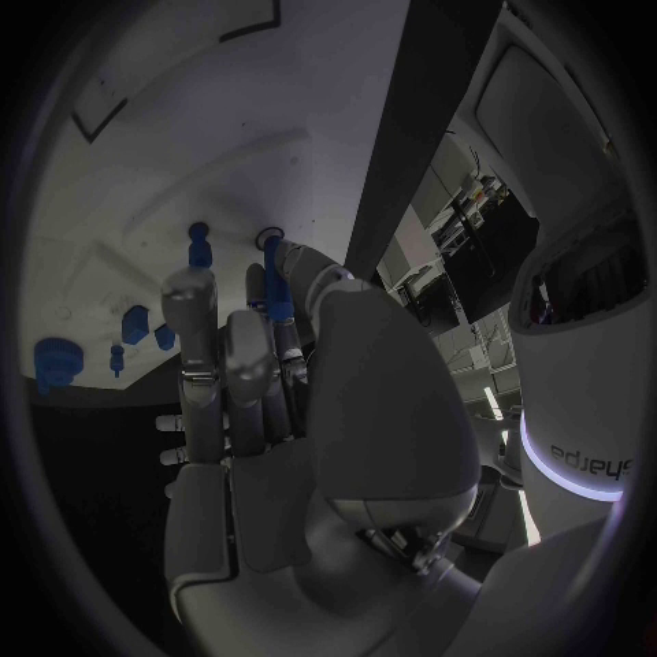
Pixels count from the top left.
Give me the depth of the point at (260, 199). 9.5 cm.
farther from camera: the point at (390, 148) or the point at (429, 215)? The point at (429, 215).
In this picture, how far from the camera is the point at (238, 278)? 14.8 cm.
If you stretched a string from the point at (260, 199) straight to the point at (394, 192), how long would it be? 13.2 cm.
